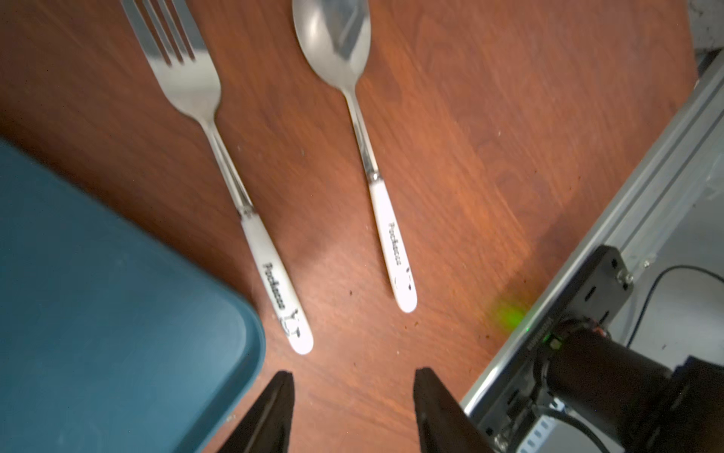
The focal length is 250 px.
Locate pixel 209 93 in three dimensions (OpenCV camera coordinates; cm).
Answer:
(-6.4, -5.4, 10.9)

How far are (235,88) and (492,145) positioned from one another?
0.15m

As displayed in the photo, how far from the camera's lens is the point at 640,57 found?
19.0 cm

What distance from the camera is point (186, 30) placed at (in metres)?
0.10

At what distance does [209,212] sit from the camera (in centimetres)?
11.8

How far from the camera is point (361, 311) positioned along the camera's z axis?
160mm

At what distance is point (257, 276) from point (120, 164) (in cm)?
7.2

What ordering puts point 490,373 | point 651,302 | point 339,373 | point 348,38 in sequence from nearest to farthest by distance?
point 348,38
point 339,373
point 490,373
point 651,302

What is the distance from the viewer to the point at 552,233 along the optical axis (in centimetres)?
20.2

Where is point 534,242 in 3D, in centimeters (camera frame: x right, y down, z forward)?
(13.8, 1.0, 19.8)

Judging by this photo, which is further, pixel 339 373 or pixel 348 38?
pixel 339 373

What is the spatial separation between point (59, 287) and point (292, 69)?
132mm

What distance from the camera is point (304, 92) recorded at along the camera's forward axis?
0.400 feet

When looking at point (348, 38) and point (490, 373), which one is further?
point (490, 373)

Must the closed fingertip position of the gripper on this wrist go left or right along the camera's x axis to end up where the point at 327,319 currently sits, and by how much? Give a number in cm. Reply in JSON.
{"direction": "left", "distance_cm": 1.9}

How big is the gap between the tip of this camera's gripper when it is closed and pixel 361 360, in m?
0.08

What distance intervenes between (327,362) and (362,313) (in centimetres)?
3.6

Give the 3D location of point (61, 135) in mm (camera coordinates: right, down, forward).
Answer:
(-114, -34, 97)

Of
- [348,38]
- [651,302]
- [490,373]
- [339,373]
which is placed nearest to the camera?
[348,38]

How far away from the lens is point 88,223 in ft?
0.34

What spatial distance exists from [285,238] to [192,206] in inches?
1.72

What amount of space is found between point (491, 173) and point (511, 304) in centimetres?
10.6

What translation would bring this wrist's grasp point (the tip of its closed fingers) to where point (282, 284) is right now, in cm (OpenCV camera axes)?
(-4.0, -2.3, 3.8)

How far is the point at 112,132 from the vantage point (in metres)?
0.10

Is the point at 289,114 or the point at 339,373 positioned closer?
the point at 289,114

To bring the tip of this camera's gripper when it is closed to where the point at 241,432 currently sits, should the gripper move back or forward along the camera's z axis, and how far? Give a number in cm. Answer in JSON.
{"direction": "back", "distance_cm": 3.4}

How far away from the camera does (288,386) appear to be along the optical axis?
8.1 cm
